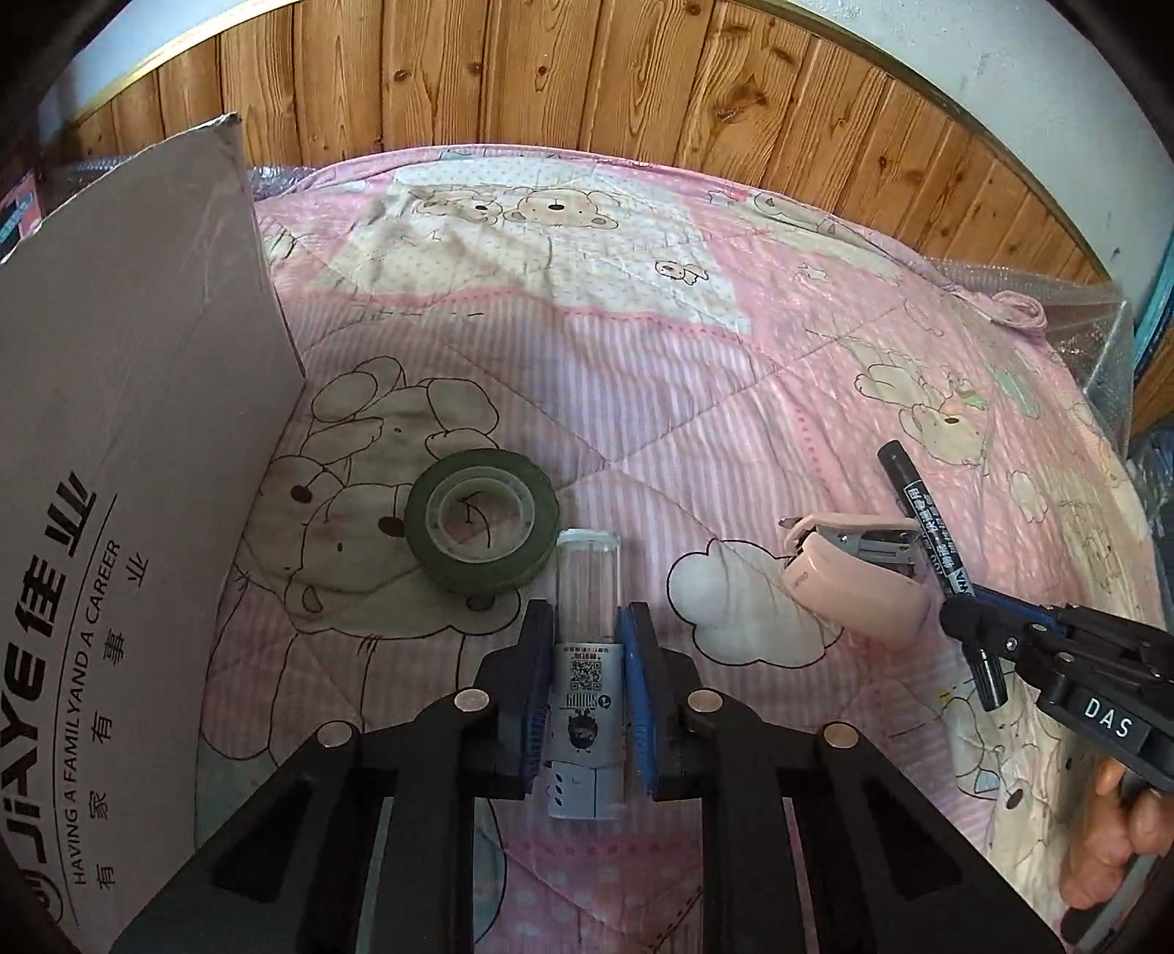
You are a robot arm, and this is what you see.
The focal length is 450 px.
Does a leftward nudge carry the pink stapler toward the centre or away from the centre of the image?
toward the centre
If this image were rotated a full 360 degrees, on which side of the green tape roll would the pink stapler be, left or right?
right
